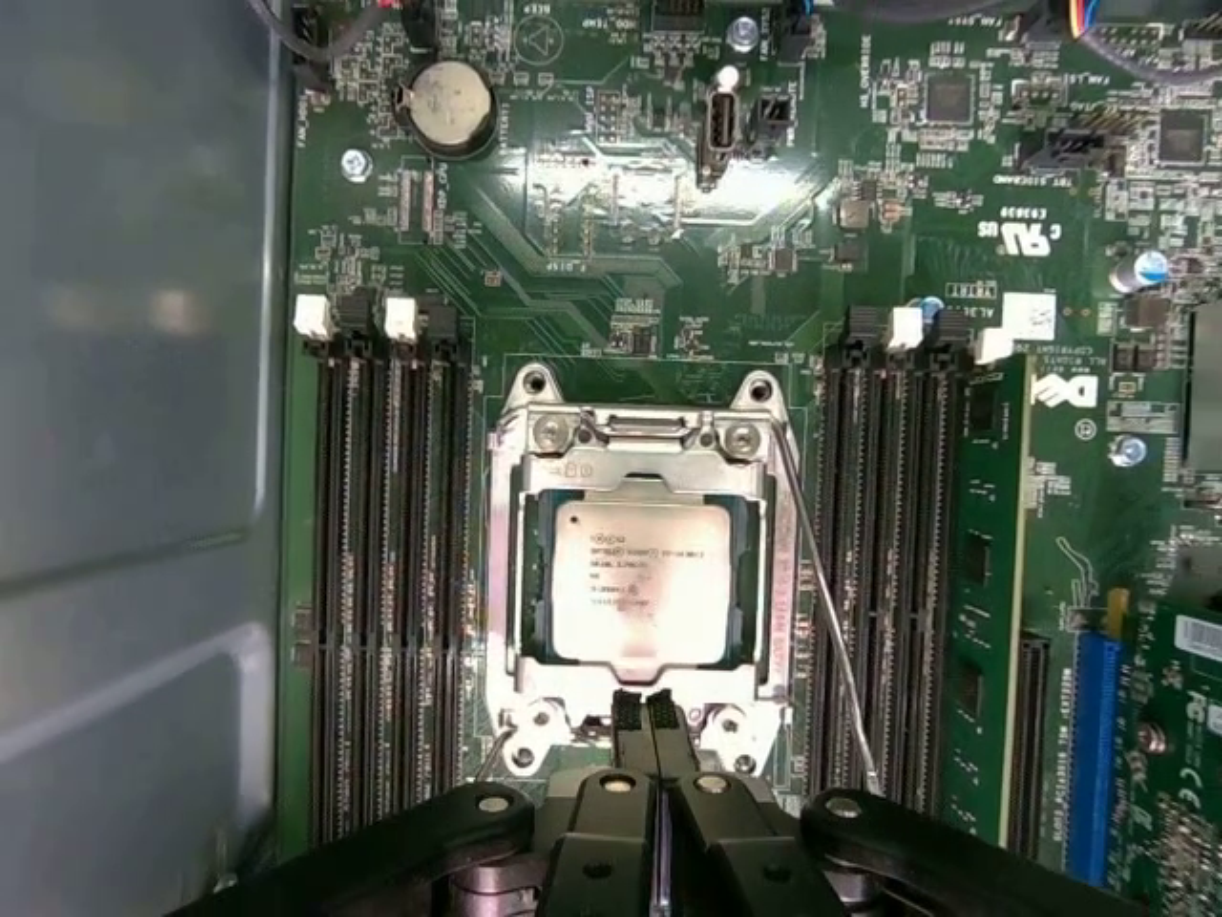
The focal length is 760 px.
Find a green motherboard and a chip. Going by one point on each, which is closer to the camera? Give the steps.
Green motherboard: at (1012, 501), depth ≈ 16.0 cm
Chip: at (948, 90), depth ≈ 18.8 cm
Comparison: 16.0 < 18.8
Closer: green motherboard
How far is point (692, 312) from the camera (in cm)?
19.0
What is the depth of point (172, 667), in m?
0.153
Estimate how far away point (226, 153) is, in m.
0.164
